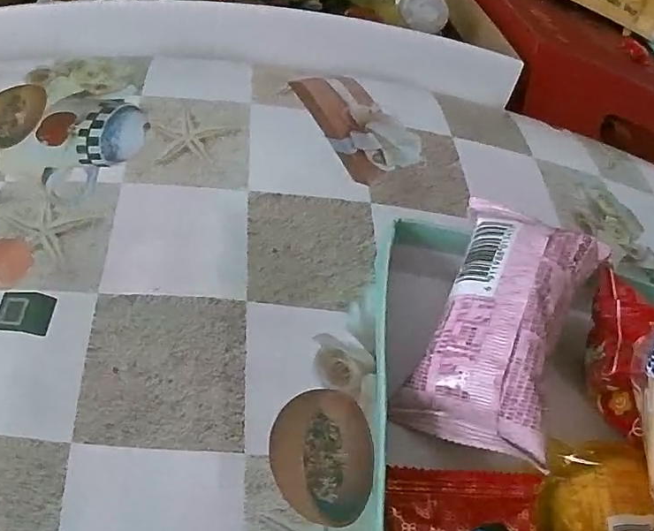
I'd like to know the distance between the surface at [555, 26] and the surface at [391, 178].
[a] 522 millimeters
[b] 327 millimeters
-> [b]
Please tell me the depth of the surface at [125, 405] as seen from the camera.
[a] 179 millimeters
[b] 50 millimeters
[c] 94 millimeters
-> [a]
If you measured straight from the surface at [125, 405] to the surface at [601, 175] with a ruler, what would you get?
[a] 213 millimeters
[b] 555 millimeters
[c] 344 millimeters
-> [c]
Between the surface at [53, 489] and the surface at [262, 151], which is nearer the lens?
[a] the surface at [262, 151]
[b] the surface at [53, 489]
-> [b]
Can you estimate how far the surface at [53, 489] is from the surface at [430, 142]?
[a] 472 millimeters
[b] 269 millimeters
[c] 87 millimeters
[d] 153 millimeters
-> [b]
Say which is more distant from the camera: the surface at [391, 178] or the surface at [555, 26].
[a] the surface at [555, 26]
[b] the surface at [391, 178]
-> [a]
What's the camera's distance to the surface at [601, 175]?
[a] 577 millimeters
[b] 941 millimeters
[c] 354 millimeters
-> [c]
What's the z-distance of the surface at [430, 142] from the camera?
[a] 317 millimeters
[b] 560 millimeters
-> [a]
